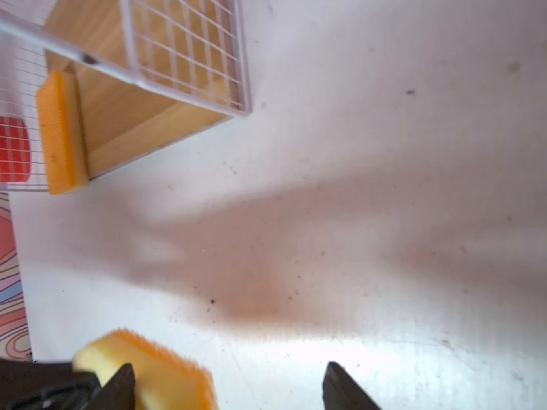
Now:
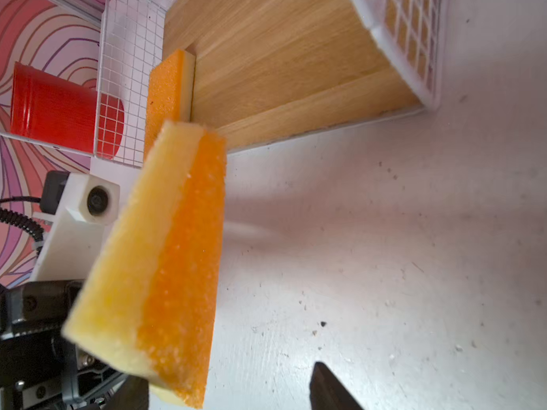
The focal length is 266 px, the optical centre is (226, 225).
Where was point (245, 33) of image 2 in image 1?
[108, 53]
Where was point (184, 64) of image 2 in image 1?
[64, 85]
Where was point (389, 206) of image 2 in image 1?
[235, 197]
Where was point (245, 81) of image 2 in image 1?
[117, 99]
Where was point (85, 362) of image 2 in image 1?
out of view
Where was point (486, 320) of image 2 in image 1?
[300, 272]
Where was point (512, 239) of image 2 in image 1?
[303, 210]
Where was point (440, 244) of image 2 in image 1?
[268, 221]
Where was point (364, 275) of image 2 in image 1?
[230, 255]
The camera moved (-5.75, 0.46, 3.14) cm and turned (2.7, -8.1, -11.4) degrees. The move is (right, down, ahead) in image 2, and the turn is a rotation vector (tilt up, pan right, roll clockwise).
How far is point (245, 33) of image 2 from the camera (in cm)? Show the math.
Same point in image 1: (108, 53)
Lens distortion: small, but non-square pixels can throw off triangulation
Depth ≈ 22.8 cm
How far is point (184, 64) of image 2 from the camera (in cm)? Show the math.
Same point in image 1: (64, 85)
Lens distortion: small, but non-square pixels can throw off triangulation
Depth ≈ 27.6 cm
